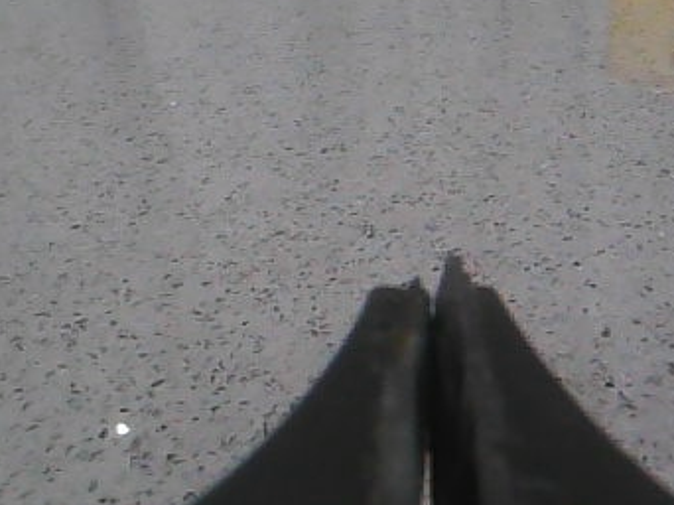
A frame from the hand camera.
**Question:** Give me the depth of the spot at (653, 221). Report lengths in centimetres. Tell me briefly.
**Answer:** In camera coordinates, the spot at (653, 221) has a depth of 29.3 cm.

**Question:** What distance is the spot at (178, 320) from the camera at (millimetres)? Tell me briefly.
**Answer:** From the lens, the spot at (178, 320) is about 275 mm away.

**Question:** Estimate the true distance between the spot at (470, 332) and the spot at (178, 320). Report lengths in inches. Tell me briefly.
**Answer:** distance from the spot at (470, 332) to the spot at (178, 320) is roughly 7.1 in

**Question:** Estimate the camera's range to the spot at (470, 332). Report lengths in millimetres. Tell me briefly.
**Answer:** Measured from the camera, the spot at (470, 332) is 106 mm away.

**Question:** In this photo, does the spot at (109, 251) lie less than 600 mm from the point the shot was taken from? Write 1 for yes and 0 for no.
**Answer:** 1

